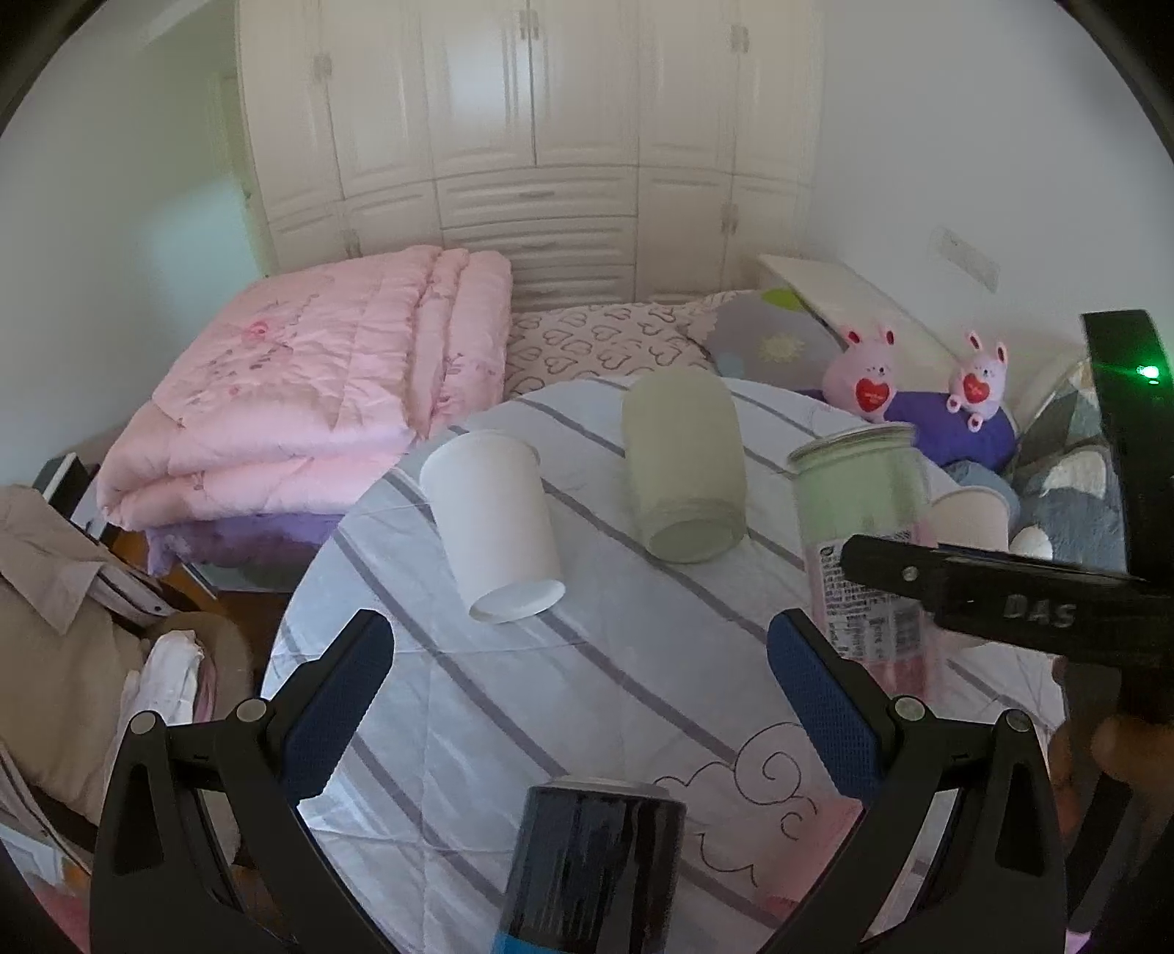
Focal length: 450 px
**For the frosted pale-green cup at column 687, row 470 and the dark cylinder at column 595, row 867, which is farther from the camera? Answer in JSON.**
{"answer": "frosted pale-green cup"}

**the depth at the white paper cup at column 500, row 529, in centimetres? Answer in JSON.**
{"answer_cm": 21.5}

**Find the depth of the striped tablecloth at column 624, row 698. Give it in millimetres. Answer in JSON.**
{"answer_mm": 207}

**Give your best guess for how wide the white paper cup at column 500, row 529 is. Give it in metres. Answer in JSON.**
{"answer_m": 0.059}

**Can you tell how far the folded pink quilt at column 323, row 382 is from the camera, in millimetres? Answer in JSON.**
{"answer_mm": 716}

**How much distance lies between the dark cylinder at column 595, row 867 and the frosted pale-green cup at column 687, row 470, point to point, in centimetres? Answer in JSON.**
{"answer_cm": 19.0}

